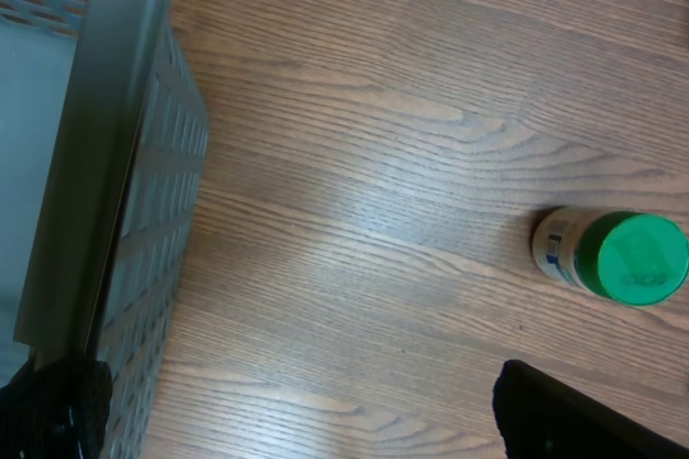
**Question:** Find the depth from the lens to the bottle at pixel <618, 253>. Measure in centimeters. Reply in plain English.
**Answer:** The depth at the bottle at pixel <618, 253> is 28.5 cm.

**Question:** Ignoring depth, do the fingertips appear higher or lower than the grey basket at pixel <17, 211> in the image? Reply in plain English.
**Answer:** The fingertips are lower in the image.

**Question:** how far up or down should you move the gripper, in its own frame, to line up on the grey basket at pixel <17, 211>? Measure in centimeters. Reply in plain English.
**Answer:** For the arm to point straight at the grey basket at pixel <17, 211>, its up/down shift in the gripper frame is 7.2 cm down.

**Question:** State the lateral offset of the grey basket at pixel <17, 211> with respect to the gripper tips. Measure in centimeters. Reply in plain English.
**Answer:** The sideways correction needed to align the end effector with the grey basket at pixel <17, 211> is 24.9 cm to the left.

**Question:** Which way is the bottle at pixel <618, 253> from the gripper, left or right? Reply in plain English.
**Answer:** Relative to the gripper, the bottle at pixel <618, 253> is on the right.

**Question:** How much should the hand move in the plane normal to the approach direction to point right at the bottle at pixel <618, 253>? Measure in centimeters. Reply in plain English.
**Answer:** In the end effector's frame, pointing the fingers straight at the bottle at pixel <618, 253> calls for a shift of 22.3 cm to the right and 6.8 cm down.

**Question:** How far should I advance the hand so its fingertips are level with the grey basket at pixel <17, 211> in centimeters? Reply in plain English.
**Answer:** Counting only the direction the gripper points, the grey basket at pixel <17, 211> is ahead of the jaw tips by 26.3 cm.

